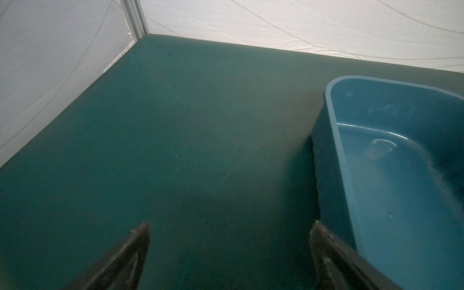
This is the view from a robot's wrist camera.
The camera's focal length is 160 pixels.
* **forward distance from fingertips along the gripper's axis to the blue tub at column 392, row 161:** 9.9 centimetres
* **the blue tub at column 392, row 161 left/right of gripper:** right
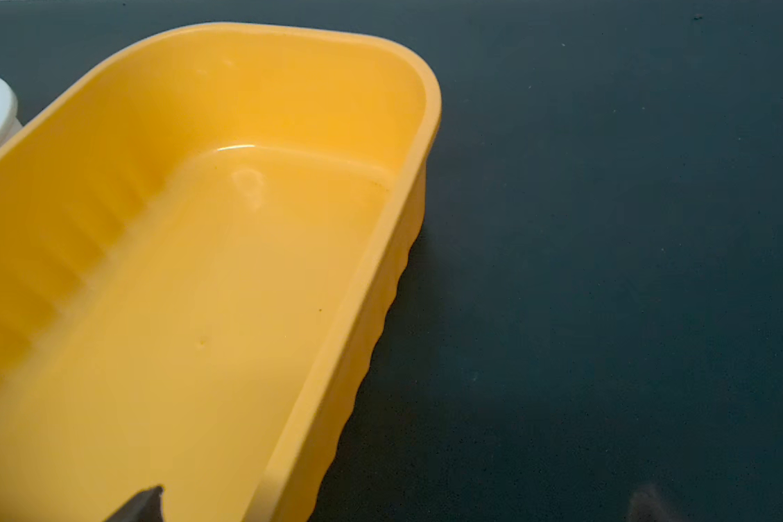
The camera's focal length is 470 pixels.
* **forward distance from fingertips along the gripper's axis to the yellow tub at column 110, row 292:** 12.4 centimetres
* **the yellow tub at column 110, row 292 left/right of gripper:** left
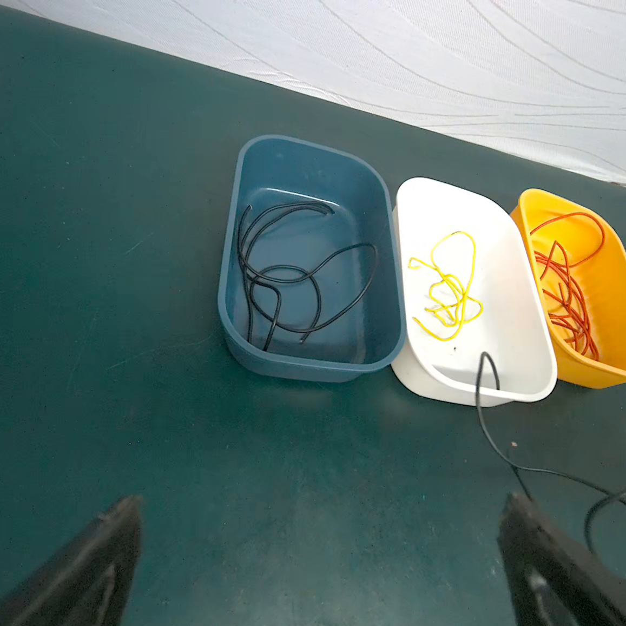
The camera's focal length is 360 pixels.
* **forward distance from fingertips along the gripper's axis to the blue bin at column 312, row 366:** 17.2 centimetres
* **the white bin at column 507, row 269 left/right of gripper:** right
